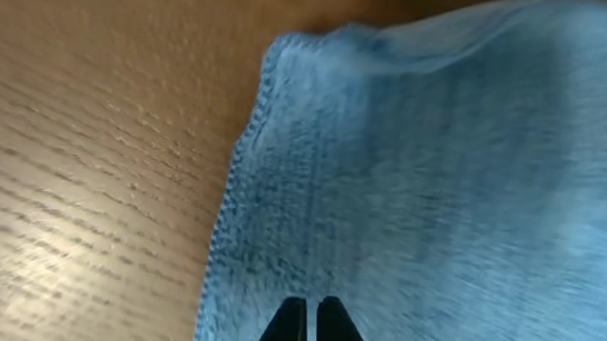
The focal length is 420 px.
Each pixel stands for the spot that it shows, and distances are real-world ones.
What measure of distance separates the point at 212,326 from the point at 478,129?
10.0 centimetres

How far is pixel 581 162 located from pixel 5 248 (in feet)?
0.575

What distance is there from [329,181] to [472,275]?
0.191 ft

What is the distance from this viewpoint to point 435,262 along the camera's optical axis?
0.134 m

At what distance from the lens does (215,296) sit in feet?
0.401

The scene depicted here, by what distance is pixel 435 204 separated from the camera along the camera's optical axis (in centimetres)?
13.1

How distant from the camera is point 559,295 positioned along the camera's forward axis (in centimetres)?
14.2

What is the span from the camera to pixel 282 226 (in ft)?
0.406

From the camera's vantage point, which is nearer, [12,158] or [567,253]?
[12,158]

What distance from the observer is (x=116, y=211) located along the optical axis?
0.117 metres

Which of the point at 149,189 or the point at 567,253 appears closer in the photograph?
the point at 149,189

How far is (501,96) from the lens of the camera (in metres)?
0.129

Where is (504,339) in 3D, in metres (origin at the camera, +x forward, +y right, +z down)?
(0.142, 0.069, 0.058)

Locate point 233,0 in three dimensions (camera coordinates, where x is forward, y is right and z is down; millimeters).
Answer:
(116, -19, -47)

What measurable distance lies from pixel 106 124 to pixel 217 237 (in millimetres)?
43

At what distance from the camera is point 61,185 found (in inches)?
4.49

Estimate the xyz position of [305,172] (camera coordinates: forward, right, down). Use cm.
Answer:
(12.3, 0.1, 0.1)

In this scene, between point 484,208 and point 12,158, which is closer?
point 12,158

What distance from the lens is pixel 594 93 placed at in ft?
0.437

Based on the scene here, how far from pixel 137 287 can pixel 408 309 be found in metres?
0.083

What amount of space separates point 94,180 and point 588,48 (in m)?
0.155
